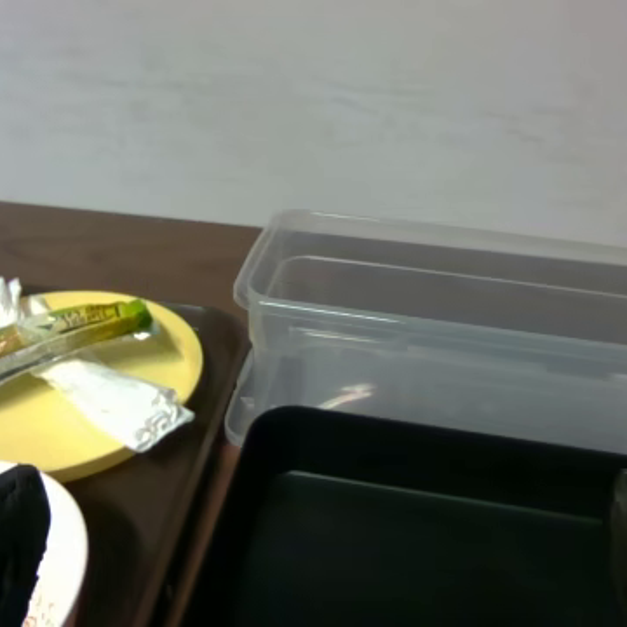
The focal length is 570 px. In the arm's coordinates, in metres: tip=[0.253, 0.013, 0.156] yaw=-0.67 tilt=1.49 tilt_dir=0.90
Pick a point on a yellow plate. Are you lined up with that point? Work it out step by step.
Yellow plate: at (20, 425)
Going straight down, the gripper lands: below the picture
Gap right in the picture ≈ -0.171 m
Gap up in the picture ≈ 0.187 m
Picture right, in the arm's axes = (cos(yaw), sin(yaw)) = (cos(-0.67), sin(-0.67)) = (0.784, -0.621)
Picture up, in the arm's axes = (-sin(yaw), cos(yaw)) = (0.621, 0.784)
Move = gap right × picture right + gap up × picture up = -0.171 × (0.784, -0.621) + 0.187 × (0.621, 0.784) = (-0.018, 0.253) m
Target = tip + move = (0.253, 0.013) + (-0.018, 0.253) = (0.235, 0.266) m
Distance to move = √((-0.018)² + 0.253²) = 0.254 m
Lined up (within 0.02 m)? 0.254 ≥ 0.02, so no
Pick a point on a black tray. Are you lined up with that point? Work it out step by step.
Black tray: at (399, 523)
Going straight down, the gripper lands: below the picture
Gap right in the picture ≈ 0.048 m
Gap up in the picture ≈ 0.141 m
Picture right, in the arm's axes = (cos(yaw), sin(yaw)) = (cos(-0.67), sin(-0.67)) = (0.784, -0.621)
Picture up, in the arm's axes = (-sin(yaw), cos(yaw)) = (0.621, 0.784)
Move = gap right × picture right + gap up × picture up = 0.048 × (0.784, -0.621) + 0.141 × (0.621, 0.784) = (0.125, 0.081) m
Target = tip + move = (0.253, 0.013) + (0.125, 0.081) = (0.378, 0.094) m
Distance to move = √(0.125² + 0.081²) = 0.149 m
Lined up (within 0.02 m)? 0.149 ≥ 0.02, so no
